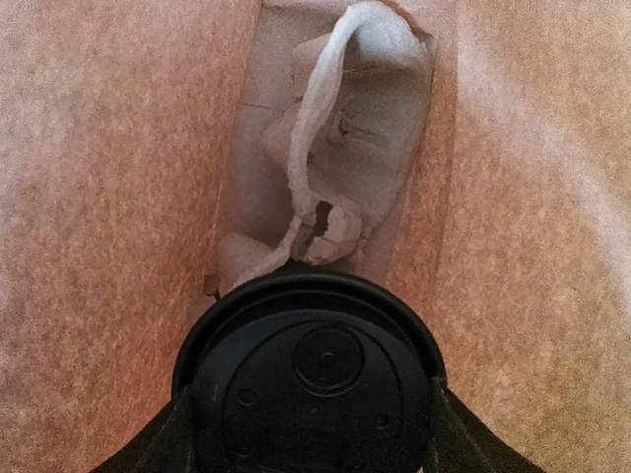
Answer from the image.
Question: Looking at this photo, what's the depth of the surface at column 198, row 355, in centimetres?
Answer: 8.6 centimeters.

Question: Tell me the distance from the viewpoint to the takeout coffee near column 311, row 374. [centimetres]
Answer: 8.0 centimeters.

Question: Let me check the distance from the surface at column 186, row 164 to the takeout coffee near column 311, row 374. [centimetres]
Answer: 9.2 centimeters.

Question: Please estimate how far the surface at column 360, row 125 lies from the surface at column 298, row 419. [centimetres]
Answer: 13.3 centimeters.

